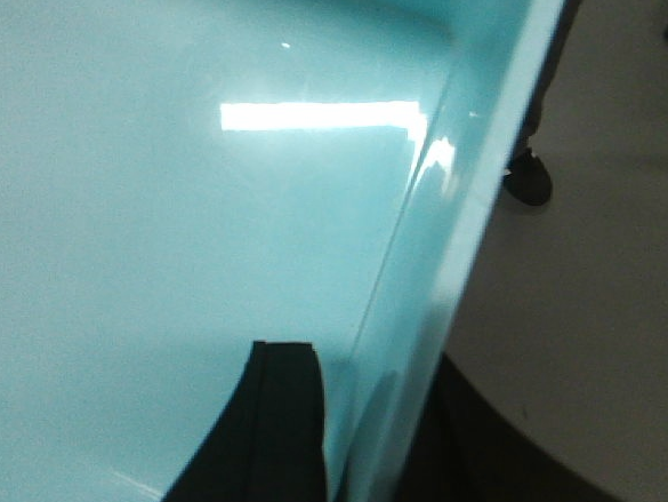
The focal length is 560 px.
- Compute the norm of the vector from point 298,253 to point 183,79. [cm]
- 6.6 cm
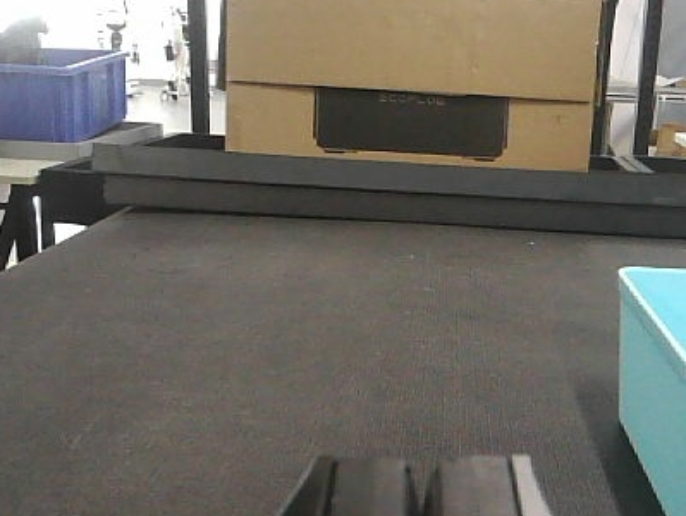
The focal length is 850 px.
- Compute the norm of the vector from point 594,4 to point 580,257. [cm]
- 33.1 cm
